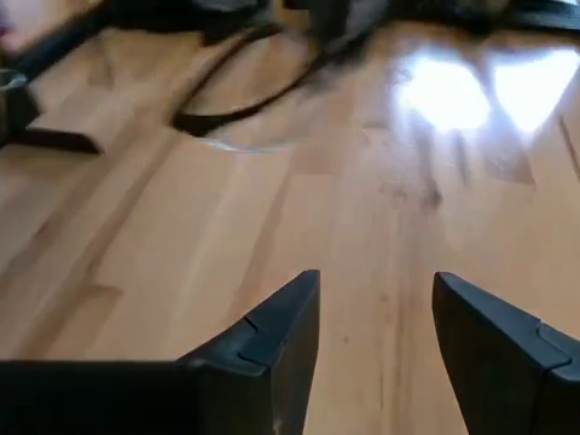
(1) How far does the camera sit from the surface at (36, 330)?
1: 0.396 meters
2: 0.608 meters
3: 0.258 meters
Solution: 3
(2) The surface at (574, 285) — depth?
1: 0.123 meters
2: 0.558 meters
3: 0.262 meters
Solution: 3
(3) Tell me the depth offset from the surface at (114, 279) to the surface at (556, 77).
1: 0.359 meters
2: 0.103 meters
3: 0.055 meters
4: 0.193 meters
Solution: 4
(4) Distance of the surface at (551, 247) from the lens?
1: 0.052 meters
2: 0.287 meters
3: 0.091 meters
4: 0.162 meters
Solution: 2
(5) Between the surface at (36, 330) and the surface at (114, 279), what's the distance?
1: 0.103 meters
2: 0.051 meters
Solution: 2
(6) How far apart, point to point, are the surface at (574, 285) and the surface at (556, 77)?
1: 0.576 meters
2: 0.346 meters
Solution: 2
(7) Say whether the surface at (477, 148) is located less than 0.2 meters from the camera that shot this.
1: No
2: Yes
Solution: 1
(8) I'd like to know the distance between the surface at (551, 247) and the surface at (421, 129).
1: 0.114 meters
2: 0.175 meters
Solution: 2
